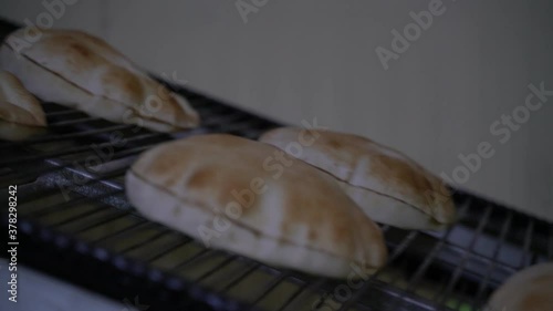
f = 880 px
When point (x=27, y=244) and the puffed bread at (x=270, y=216) are compared by distance to the camera, the closer is point (x=27, y=244).
When point (x=152, y=196) and point (x=93, y=70) are compared by distance to the camera, the closer is point (x=152, y=196).
A straight line from the puffed bread at (x=270, y=216) to point (x=27, y=244) would be 5.9 inches long.
Point (x=156, y=115) lies at roughly 28.7 inches from the camera.
From point (x=152, y=196) to point (x=93, y=70) it is 7.2 inches.
